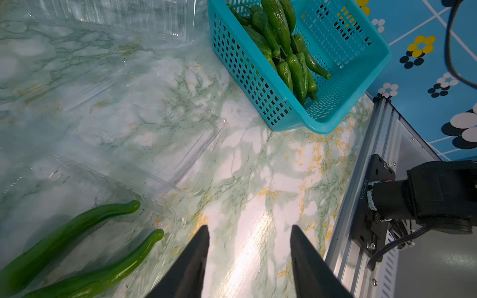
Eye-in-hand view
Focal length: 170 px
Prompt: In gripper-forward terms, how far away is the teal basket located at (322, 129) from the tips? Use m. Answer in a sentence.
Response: Looking down the gripper's axis, the fingertips are behind the teal basket located at (322, 129) by 0.119m.

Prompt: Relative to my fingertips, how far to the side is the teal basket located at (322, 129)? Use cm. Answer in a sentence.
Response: For the fingers to line up with the teal basket located at (322, 129), the hand should shift 9.0cm right.

